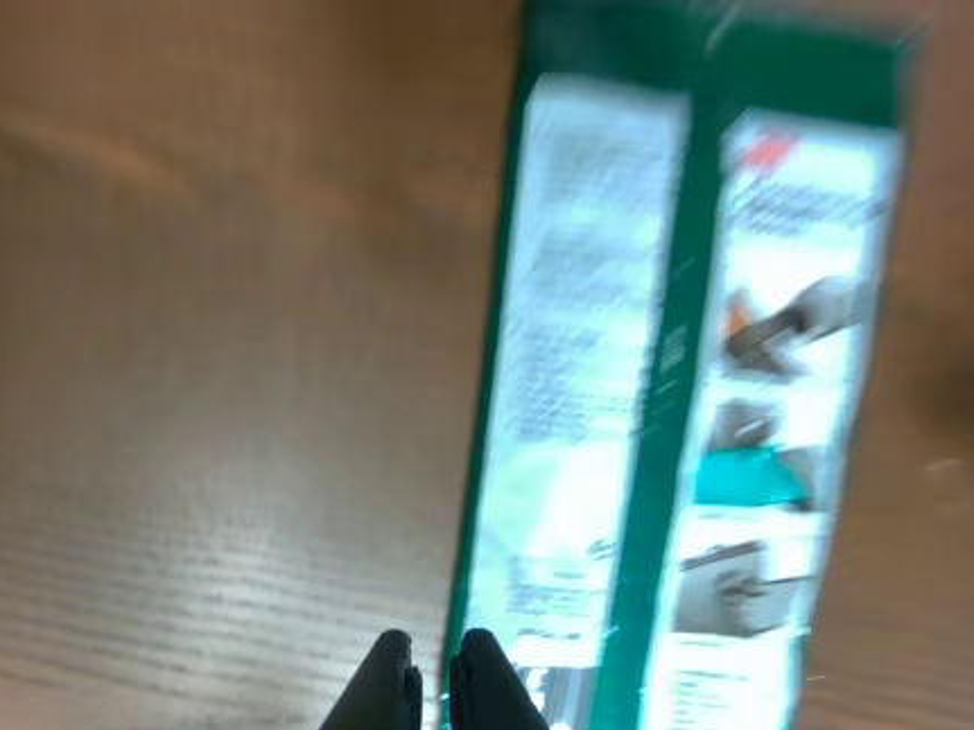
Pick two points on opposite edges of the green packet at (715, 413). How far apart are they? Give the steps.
Physical span ≈ 13.7 cm
Edge pixels: (481, 385), (851, 430)
Span in the image = √((851 − 481)² + (430 − 385)²) = 373 px
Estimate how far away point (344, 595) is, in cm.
26.5
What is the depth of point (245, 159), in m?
0.237
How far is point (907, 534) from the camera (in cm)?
28.0
